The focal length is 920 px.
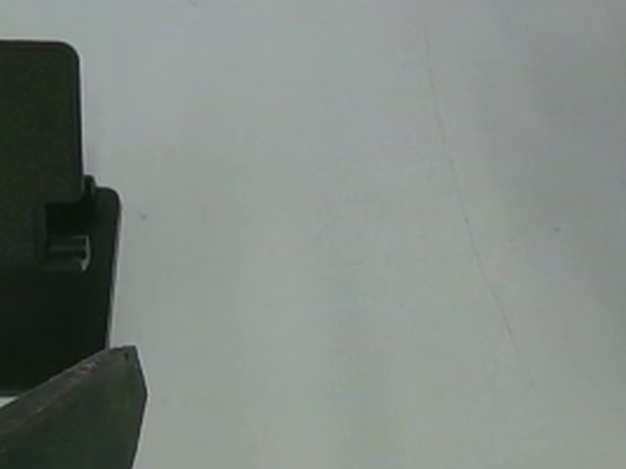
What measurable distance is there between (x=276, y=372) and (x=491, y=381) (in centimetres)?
10.6

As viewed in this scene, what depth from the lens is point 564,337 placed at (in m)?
0.461

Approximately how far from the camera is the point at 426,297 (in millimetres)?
473

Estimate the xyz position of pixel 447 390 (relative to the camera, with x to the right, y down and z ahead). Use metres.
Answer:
(0.066, 0.077, 0.445)

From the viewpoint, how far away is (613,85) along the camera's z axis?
558mm

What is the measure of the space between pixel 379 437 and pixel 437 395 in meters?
0.036

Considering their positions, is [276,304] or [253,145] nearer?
[276,304]

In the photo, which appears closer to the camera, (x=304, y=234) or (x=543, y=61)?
(x=304, y=234)

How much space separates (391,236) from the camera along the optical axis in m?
0.492

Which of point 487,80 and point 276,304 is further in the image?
point 487,80

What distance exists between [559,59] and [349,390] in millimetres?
264

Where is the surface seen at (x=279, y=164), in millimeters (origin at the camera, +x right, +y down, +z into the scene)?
(-18, -39, 517)

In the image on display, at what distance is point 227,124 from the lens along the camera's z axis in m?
0.531

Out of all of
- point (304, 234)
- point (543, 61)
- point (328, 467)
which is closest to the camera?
point (328, 467)

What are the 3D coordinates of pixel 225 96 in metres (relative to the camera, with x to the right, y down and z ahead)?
(-0.050, -0.080, 0.543)

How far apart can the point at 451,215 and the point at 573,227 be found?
0.226ft

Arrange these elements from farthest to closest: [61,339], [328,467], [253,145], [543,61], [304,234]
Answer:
[543,61], [253,145], [304,234], [61,339], [328,467]

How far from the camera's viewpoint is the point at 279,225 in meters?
0.494

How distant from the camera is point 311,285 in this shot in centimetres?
47.5

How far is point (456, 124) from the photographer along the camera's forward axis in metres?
0.536

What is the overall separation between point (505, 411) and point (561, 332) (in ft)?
0.182

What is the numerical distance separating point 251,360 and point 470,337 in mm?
111

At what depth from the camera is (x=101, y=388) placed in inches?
5.28
